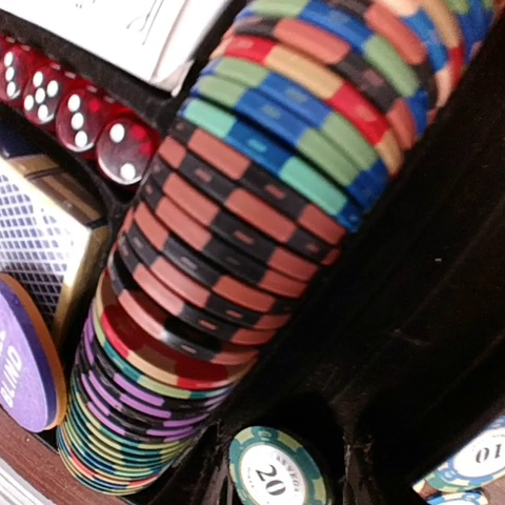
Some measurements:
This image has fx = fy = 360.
Question: Gripper yanks the purple disc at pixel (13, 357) sideways, camera view: which way does it go, left or right?
Answer: right

Question: Would the purple disc mostly fit inside a crop of the image's right half?
Answer: no

